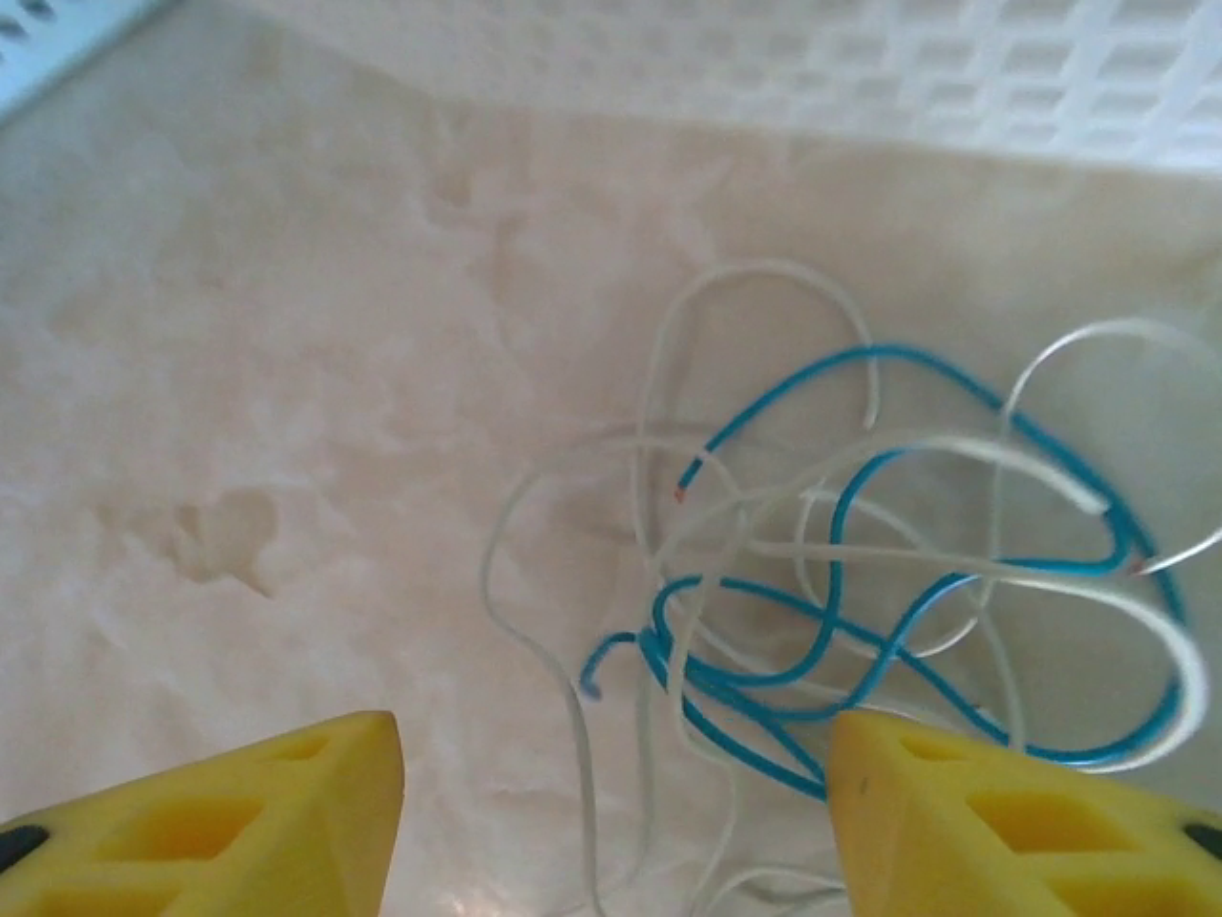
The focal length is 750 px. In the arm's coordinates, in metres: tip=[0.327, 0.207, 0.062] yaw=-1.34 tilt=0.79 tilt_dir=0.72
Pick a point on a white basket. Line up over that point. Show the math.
White basket: pixel (1100, 81)
Spot straight below the gripper: (731, 714)
Gap right in the image ≈ 0.063 m
Gap up in the image ≈ 0.080 m
Image right, in the arm's axes = (cos(yaw), sin(yaw)) = (cos(-1.34), sin(-1.34)) = (0.229, -0.973)
Image up, in the arm's axes = (-sin(yaw), cos(yaw)) = (0.973, 0.229)
Move = gap right × image right + gap up × image up = 0.063 × (0.229, -0.973) + 0.080 × (0.973, 0.229) = (0.092, -0.043) m
New position = tip + move = (0.327, 0.207) + (0.092, -0.043) = (0.419, 0.164) m
Distance to move = √(0.092² + (-0.043)²) = 0.102 m
Already lined up (within 0.02 m)? 0.102 ≥ 0.02, so no
